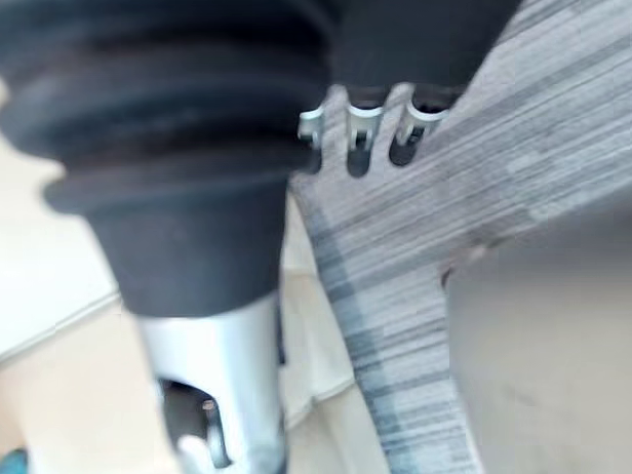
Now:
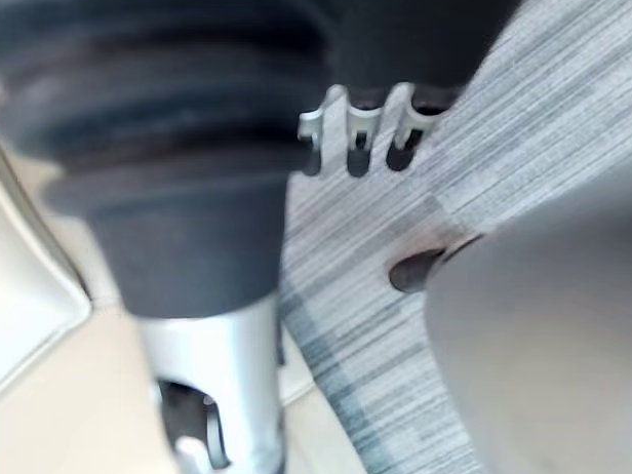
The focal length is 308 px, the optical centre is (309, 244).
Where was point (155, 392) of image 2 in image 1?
on the gripper
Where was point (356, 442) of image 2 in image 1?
[384, 444]
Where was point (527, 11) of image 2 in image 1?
out of view
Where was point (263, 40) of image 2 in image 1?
on the gripper
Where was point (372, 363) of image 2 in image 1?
[416, 371]
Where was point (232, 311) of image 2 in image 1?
on the gripper
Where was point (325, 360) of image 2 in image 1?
[366, 356]
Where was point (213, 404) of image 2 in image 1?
moved
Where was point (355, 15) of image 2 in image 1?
on the gripper
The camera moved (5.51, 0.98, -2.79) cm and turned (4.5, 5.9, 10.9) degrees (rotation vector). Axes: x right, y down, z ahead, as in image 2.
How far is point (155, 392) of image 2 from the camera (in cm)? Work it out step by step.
Match in image 1: it moves with the camera, so can't triangulate
Depth by eye ~ 6.0 cm
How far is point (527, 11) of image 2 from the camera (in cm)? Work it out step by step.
Match in image 1: out of view, so can't triangulate
Depth by eye ~ 52.3 cm
